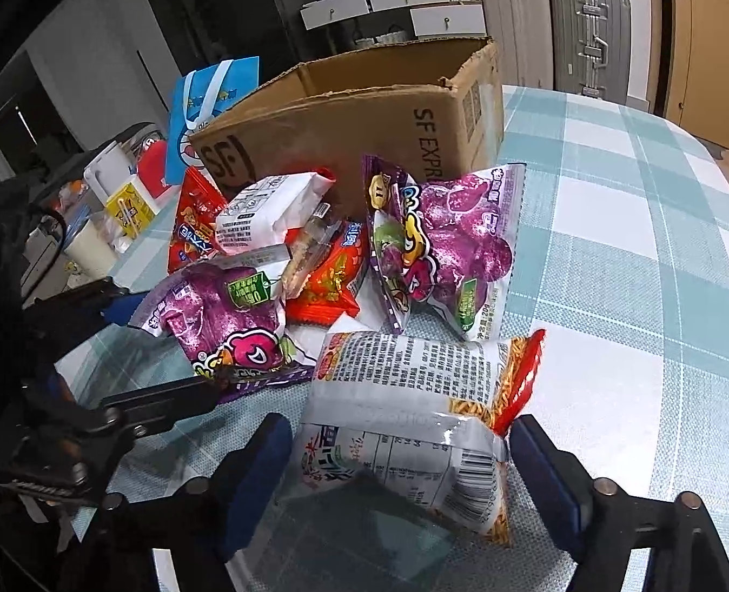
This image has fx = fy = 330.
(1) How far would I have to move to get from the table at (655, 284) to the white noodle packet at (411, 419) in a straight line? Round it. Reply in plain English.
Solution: distance from the table at (655, 284) to the white noodle packet at (411, 419) is roughly 19 centimetres
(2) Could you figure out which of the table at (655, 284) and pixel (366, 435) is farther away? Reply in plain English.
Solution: As for the table at (655, 284) and pixel (366, 435), the farther away is the table at (655, 284).
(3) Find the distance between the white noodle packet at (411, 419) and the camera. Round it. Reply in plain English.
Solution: The white noodle packet at (411, 419) appears at a camera distance of 11 centimetres.
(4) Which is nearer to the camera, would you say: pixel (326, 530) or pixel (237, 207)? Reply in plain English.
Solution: Checking pixel (326, 530) against pixel (237, 207), the one with less depth is pixel (326, 530).
